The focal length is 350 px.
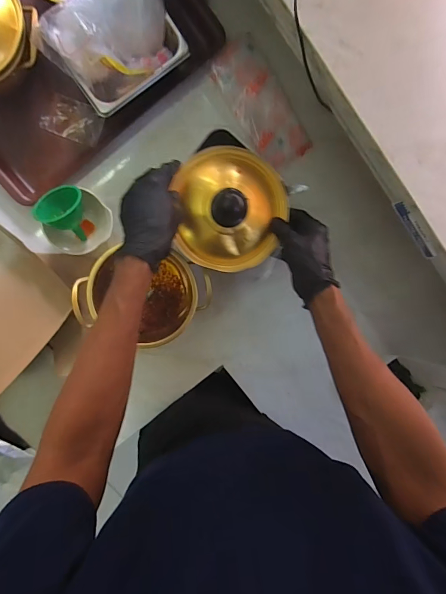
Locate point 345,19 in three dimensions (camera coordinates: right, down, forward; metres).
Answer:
(0.141, -0.321, 0.426)

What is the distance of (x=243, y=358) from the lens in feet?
2.183

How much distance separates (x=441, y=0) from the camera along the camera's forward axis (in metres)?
0.439

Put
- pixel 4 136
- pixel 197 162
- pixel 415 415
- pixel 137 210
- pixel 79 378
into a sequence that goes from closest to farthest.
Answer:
pixel 79 378 < pixel 415 415 < pixel 137 210 < pixel 197 162 < pixel 4 136

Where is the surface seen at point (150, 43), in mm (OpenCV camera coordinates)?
(-112, -388, 547)

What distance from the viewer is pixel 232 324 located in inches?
25.82

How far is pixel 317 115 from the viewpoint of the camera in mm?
630

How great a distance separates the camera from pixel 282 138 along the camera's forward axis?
0.630 metres

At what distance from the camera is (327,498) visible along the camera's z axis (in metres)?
0.394

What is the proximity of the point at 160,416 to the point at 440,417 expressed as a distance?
66.0 centimetres

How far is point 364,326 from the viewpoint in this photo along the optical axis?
0.694m

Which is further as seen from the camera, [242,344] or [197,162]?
[242,344]

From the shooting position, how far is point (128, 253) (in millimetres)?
407

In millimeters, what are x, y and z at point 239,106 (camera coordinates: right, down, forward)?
(26, -329, 620)

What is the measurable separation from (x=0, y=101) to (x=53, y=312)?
1.158ft

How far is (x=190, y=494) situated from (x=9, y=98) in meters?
0.659

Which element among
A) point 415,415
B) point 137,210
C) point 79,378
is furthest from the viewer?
point 137,210

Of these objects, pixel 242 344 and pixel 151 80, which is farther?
pixel 242 344

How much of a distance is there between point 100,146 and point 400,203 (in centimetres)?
48.5

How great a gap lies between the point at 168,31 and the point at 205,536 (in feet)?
2.319

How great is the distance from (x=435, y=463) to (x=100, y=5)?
0.698 metres

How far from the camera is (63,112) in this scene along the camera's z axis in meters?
0.587
